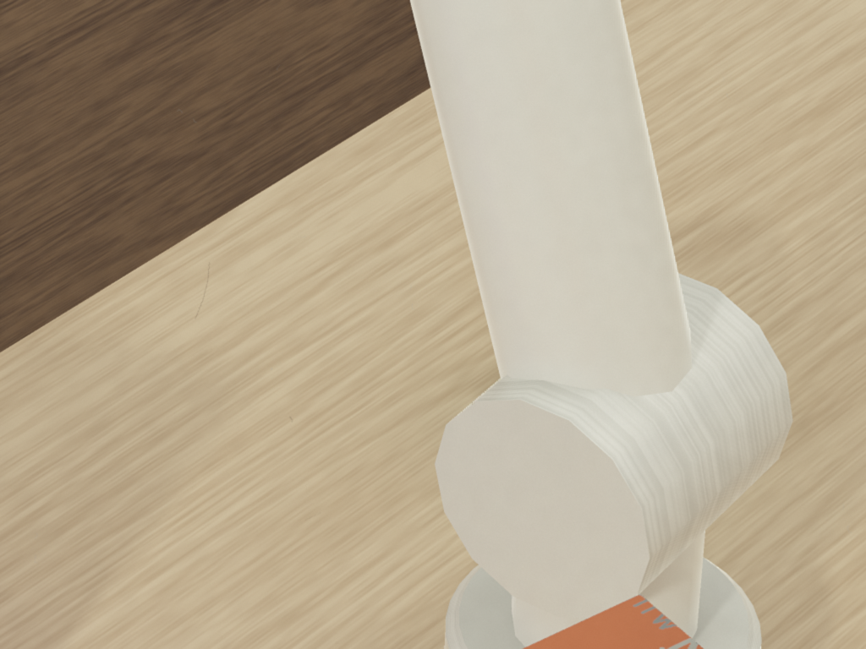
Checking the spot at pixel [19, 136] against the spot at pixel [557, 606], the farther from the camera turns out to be the spot at pixel [19, 136].
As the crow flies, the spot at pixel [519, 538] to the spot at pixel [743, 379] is 7.8 cm.
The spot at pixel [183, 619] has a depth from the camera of 115.2 cm.
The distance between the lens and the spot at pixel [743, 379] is 105.3 cm.
